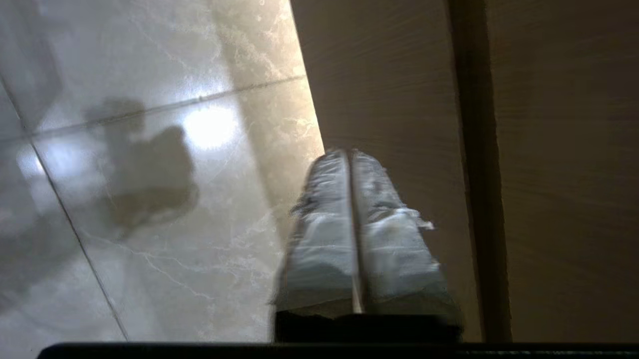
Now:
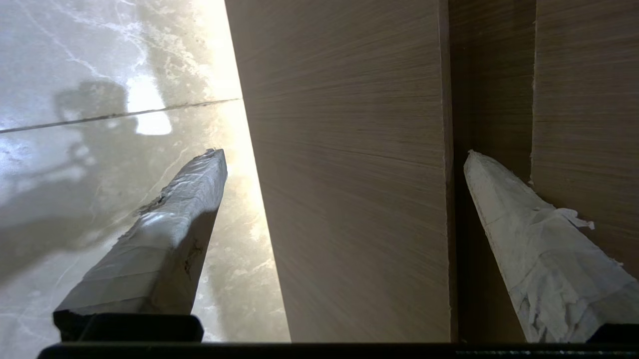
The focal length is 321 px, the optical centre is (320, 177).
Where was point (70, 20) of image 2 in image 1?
[167, 29]
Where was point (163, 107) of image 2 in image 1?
[235, 90]
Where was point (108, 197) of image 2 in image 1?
[200, 163]
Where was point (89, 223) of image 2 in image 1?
[189, 184]
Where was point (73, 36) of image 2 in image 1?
[169, 41]
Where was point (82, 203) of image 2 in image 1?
[183, 169]
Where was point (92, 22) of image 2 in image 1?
[181, 28]
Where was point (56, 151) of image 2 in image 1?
[164, 129]
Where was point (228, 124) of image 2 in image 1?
[285, 100]
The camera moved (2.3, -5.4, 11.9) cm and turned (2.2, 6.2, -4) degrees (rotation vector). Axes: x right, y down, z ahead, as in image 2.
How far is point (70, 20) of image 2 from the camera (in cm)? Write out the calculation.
Match in image 1: (167, 29)
Lens distortion: small
With the camera's turn undone = (167, 29) rotated by (-2.2, -6.2, 4) degrees = (136, 24)
Parallax in x = 136 − 70 = 66 px
Pixels from centre = 136 − 320 = -184 px
Depth = (focal length × move right − pixels from centre × move ahead) / parallax = (321 × 2.3 − (-184) × 11.9) / 66 = (738.3 − (-2189.6)) / 66 = 2927.9 / 66 = 44.4 cm
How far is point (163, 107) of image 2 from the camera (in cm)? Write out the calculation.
Match in image 1: (235, 90)
Lens distortion: small
With the camera's turn undone = (235, 90) rotated by (-2.2, -6.2, 4) degrees = (204, 93)
Parallax in x = 204 − 163 = 41 px
Pixels from centre = 204 − 320 = -116 px
Depth = (focal length × move right − pixels from centre × move ahead) / parallax = (321 × 2.3 − (-116) × 11.9) / 41 = (738.3 − (-1380.4)) / 41 = 2118.7 / 41 = 51.7 cm
